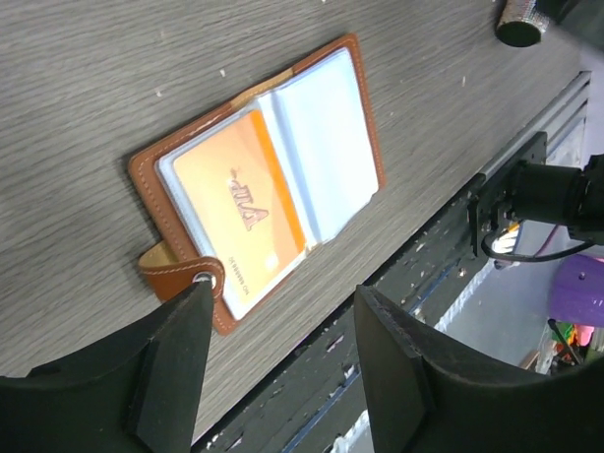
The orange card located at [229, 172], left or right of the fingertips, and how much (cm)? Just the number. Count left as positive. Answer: 2.4
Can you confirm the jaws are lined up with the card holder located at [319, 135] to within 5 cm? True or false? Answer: True.
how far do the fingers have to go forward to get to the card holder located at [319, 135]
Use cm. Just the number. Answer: 11.4
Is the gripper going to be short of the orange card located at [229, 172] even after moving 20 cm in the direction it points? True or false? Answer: False.
